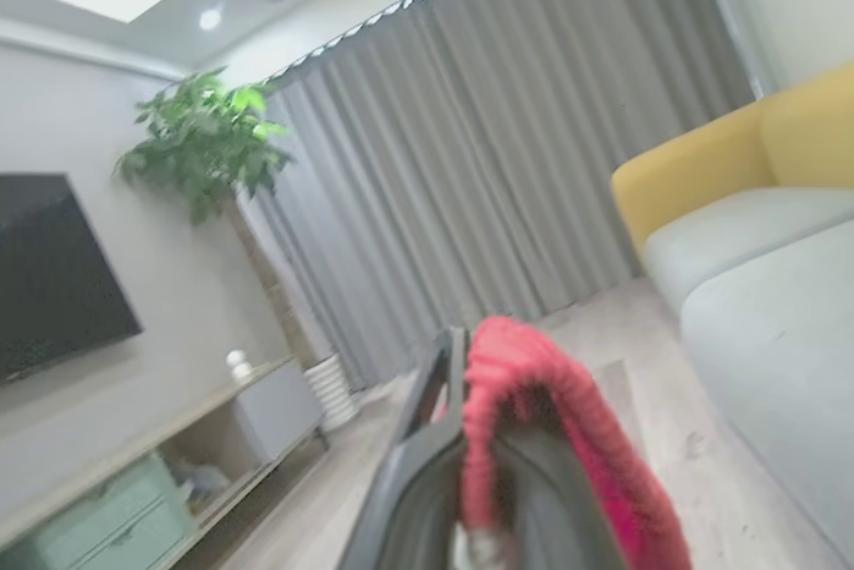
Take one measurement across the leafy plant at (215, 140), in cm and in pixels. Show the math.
Physical span ≈ 73.3 cm
Edge pixels: (126, 180), (265, 118)
Span in pixels = √((265 − 126)² + (180 − 118)²) = 152 px
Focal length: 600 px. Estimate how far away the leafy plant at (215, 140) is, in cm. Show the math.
Distance = focal length × physical span ÷ span in pixels = 600 × 73.3 ÷ 152 = 289.3 cm
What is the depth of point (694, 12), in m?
3.224
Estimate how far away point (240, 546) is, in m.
2.140
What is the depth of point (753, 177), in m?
2.501
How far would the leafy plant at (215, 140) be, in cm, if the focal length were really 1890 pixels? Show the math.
Distance = focal length × physical span ÷ span in pixels = 1890 × 73.3 ÷ 152 = 911.4 cm
